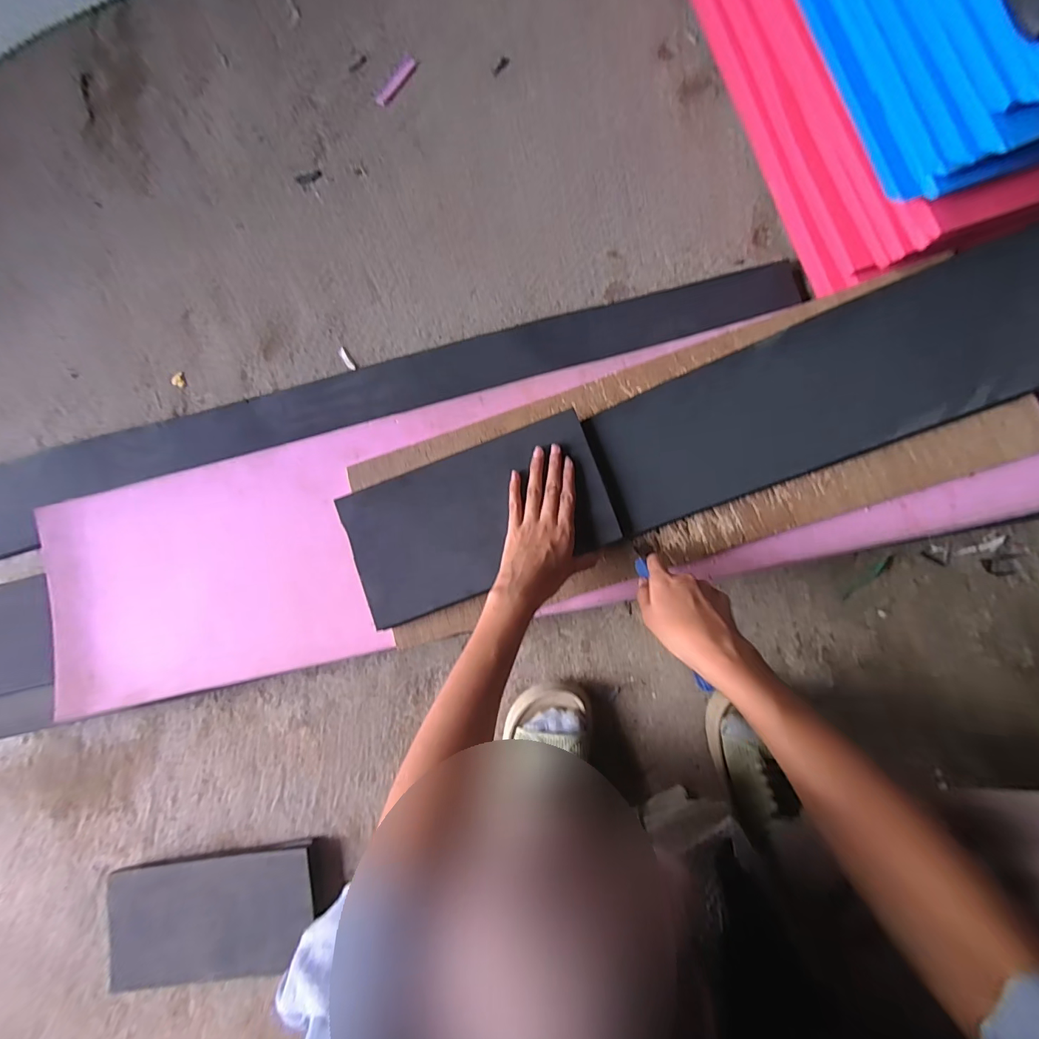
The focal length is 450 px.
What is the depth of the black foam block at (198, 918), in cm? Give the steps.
Endpoints: (108, 929), (315, 907)
Actual size: about 26.4 cm
Apparent size = sqrt((315 - 108)^2 + (929 - 907)^2) = 208 px
Depth = focal length * actual size / apparent size = 450 * 26.4 / 208 = 57.1 cm
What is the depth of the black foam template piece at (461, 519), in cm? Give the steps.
Endpoints: (355, 566), (600, 472)
Actual size: about 28.1 cm
Apparent size = sqrt((600 - 355)^2 + (566 - 472)^2) = 262 px
Depth = focal length * actual size / apparent size = 450 * 28.1 / 262 = 48.3 cm
